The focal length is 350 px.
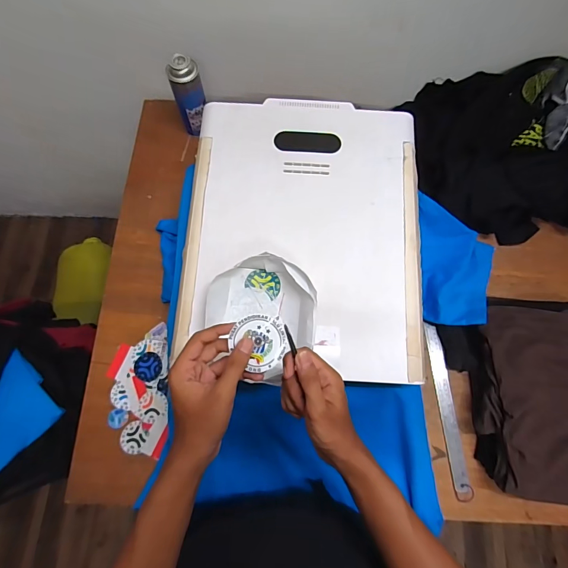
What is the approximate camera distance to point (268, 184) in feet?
2.070

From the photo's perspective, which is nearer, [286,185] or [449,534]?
[286,185]

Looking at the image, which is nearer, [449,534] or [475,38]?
[475,38]

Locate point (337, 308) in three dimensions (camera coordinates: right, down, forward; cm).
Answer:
(8.7, 4.0, 57.1)

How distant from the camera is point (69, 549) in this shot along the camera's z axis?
126.3cm

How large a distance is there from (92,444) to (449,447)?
0.669 meters

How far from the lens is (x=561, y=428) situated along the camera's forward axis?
651mm

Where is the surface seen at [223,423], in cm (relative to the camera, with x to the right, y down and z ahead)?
(-6.3, 14.4, 36.5)

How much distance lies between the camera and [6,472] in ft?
2.557

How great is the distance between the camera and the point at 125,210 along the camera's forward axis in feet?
2.567

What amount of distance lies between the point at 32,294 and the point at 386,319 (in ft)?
5.352

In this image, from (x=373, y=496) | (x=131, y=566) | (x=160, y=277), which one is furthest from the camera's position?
(x=160, y=277)

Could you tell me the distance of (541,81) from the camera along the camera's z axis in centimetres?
72.2

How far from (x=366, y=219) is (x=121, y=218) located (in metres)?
0.526

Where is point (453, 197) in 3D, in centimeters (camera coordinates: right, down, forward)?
(35.1, -17.8, 73.1)

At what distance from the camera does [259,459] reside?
64.3cm

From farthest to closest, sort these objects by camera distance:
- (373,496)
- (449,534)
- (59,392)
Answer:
(449,534)
(59,392)
(373,496)

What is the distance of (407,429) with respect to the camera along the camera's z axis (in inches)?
24.41

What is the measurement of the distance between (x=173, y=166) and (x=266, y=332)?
0.609 m

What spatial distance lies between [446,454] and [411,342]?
270 millimetres

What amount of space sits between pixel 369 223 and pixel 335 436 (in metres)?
0.367

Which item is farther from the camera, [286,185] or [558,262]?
[558,262]

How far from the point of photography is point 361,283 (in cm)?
58.8
